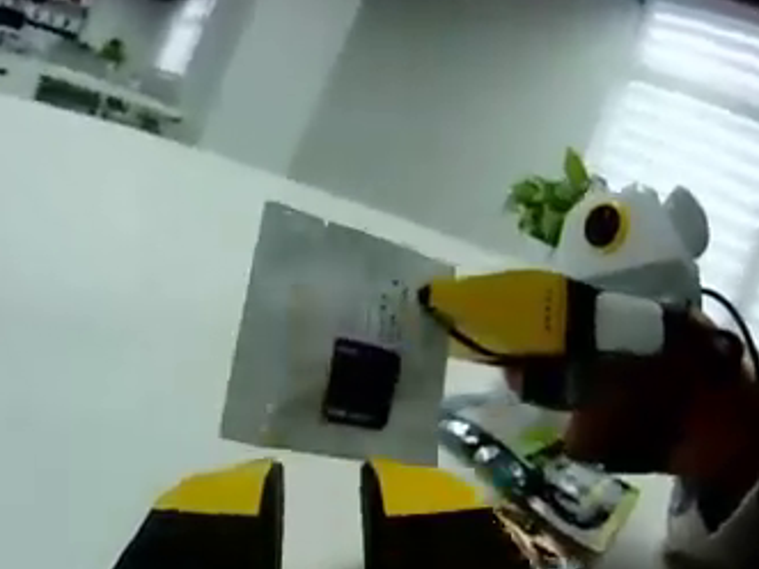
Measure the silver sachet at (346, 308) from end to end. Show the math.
Physical span ≈ 6.2 cm
Edges: (327, 453), (357, 230)
Span in the image = √((357 − 327)² + (453 − 230)²) = 225 px
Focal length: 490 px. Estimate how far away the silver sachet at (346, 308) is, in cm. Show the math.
Distance from the camera = focal length × physical span ÷ span in the image = 490 × 6.2 ÷ 225 = 13.5 cm
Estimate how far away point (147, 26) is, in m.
4.880
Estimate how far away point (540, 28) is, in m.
2.715
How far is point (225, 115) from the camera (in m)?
2.780
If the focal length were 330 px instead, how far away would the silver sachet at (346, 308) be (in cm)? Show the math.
Distance from the camera = focal length × physical span ÷ span in the image = 330 × 6.2 ÷ 225 = 9.1 cm
